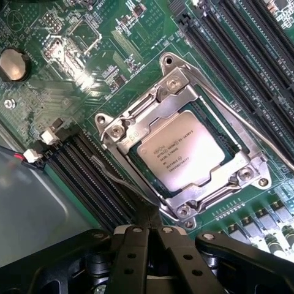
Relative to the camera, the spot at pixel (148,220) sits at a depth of 0.130 meters.
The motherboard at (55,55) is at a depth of 0.154 meters.
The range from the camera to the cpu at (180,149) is 0.151 meters.
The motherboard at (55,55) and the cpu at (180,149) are 0.102 meters apart.
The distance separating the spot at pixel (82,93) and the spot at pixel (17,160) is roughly 0.069 meters.
